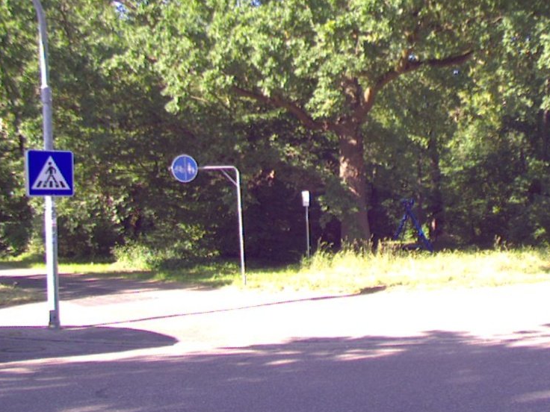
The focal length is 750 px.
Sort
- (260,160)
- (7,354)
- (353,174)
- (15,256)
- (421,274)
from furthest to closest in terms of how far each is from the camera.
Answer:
(15,256) → (353,174) → (260,160) → (421,274) → (7,354)

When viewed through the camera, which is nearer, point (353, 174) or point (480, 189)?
point (353, 174)

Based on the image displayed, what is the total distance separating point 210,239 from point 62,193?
14.2 m

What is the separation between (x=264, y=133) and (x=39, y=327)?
51.4 feet

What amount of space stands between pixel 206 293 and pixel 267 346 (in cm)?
743

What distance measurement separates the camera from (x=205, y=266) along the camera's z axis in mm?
25846

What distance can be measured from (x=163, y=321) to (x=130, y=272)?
13.4 m

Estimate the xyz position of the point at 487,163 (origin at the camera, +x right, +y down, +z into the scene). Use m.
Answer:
(11.41, -2.25, 39.23)

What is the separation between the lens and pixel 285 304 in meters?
15.1

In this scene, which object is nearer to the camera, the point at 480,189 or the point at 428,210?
the point at 480,189

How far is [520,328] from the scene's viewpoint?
11.3 meters

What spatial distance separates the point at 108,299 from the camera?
1714 centimetres

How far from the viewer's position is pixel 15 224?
141 ft

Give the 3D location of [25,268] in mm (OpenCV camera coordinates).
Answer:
(-10004, 2482, 30947)

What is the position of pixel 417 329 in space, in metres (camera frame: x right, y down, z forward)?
(2.23, 1.88, 11.45)

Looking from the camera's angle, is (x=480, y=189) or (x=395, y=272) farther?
(x=480, y=189)

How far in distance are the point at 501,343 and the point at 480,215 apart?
112 feet

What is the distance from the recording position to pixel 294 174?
1011 inches

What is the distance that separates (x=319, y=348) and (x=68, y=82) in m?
12.1

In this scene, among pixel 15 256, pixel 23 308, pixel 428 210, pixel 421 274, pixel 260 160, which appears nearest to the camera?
pixel 23 308

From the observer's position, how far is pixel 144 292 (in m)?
18.3

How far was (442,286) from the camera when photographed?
54.2ft

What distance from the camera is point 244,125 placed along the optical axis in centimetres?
2551
